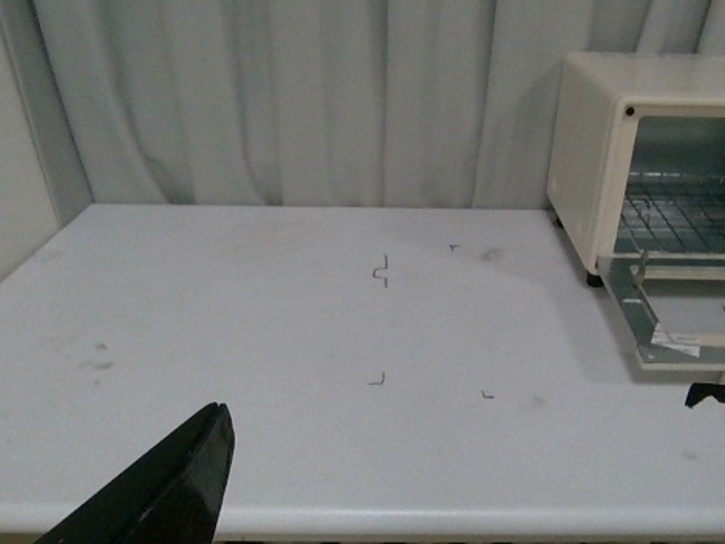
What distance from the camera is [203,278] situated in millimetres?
660

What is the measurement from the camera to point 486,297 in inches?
23.93

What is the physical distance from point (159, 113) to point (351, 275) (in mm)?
310

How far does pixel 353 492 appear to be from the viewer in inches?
15.89

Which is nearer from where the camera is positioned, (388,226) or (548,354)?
(548,354)

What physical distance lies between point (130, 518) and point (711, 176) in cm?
78.0

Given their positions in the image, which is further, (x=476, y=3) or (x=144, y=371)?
(x=476, y=3)

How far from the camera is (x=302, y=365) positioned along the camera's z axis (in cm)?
51.9

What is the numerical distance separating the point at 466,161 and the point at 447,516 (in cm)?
46.1

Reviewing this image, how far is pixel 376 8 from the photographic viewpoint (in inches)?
26.04

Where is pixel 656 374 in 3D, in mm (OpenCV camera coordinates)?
(244, 85, 492)

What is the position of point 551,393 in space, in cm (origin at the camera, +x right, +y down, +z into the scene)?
(15.0, 9.6, 47.8)

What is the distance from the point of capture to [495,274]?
25.71 inches

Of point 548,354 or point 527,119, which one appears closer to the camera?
point 548,354

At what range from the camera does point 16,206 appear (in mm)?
690

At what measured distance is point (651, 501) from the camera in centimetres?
38.4

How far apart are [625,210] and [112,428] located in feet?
1.854
